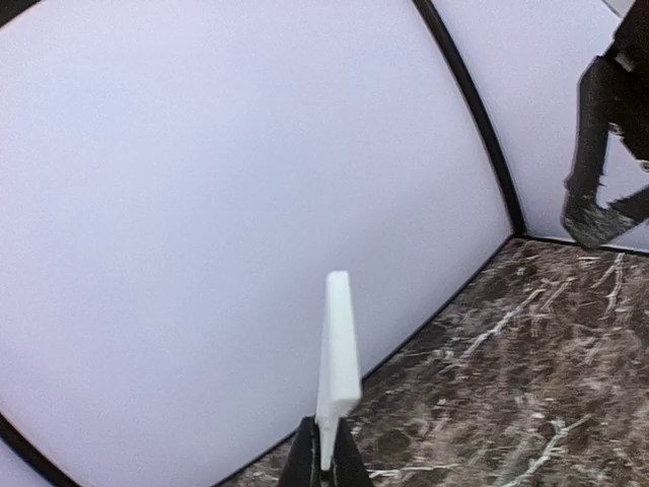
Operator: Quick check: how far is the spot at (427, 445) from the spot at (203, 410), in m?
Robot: 0.394 m
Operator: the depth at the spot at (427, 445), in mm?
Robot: 447 mm
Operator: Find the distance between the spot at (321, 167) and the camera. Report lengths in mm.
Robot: 609 mm
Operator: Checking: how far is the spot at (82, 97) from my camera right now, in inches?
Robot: 17.3 in
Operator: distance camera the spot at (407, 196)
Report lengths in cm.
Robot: 68.3 cm
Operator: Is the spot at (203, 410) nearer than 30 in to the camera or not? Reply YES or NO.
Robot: YES
